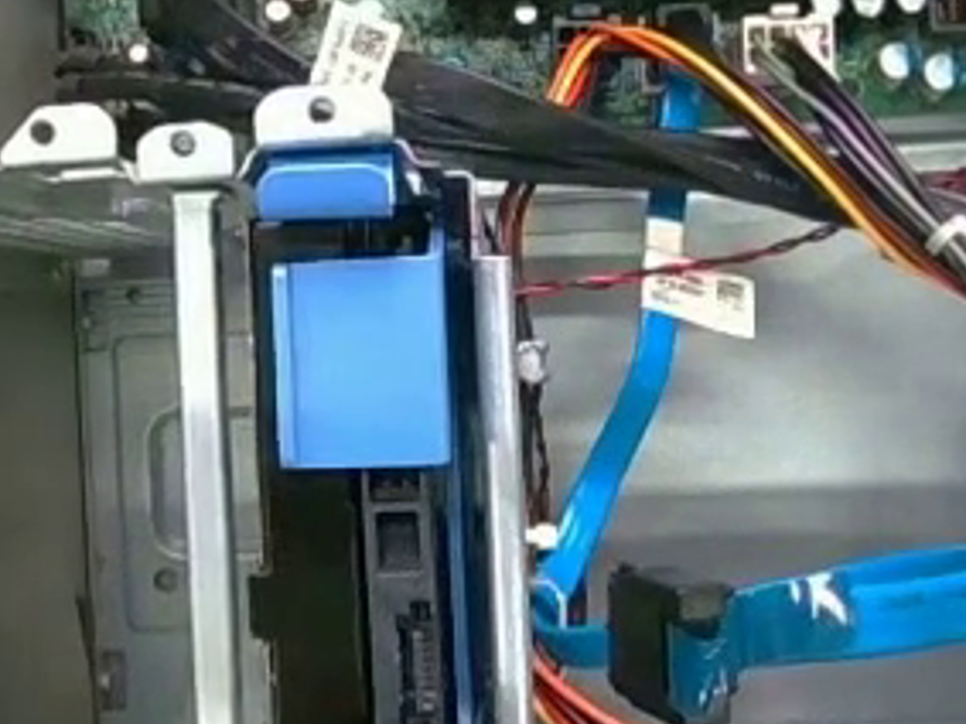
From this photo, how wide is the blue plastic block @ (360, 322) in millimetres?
22

